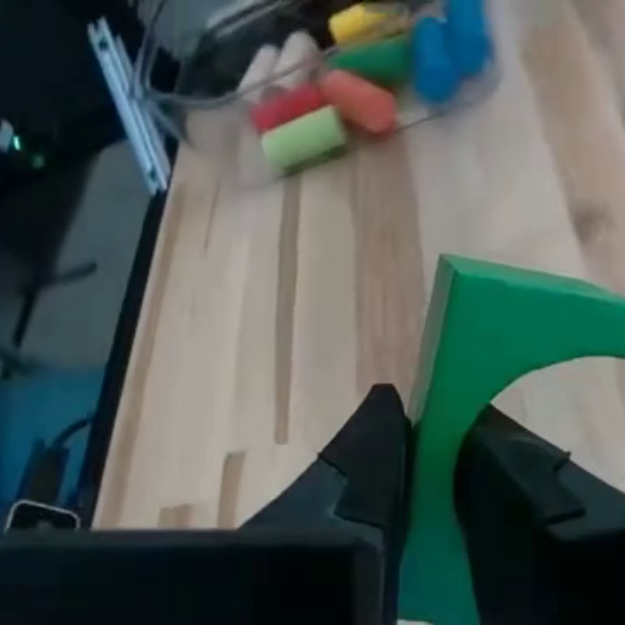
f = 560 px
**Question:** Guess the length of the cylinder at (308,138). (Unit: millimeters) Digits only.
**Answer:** 64

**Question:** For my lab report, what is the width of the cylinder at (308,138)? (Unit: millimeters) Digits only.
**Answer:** 32

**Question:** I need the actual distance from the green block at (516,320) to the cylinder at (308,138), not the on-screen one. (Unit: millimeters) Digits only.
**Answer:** 364

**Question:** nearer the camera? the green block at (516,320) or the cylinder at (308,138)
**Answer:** green block

